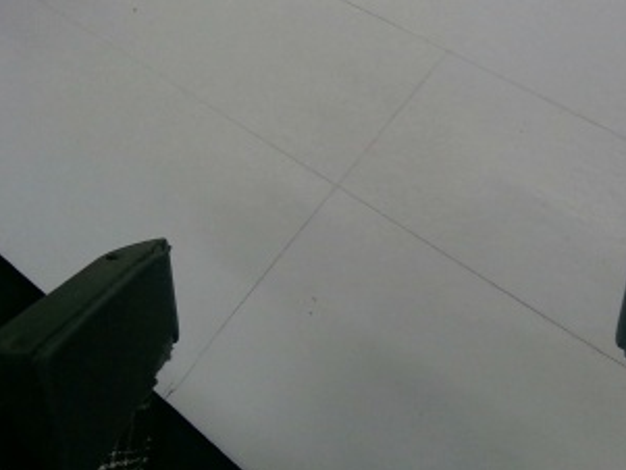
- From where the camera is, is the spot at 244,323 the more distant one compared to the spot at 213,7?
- no
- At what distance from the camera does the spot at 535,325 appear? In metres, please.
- around 0.167 meters
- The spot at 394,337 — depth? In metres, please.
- around 0.173 meters
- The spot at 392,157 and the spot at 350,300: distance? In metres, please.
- around 0.068 meters
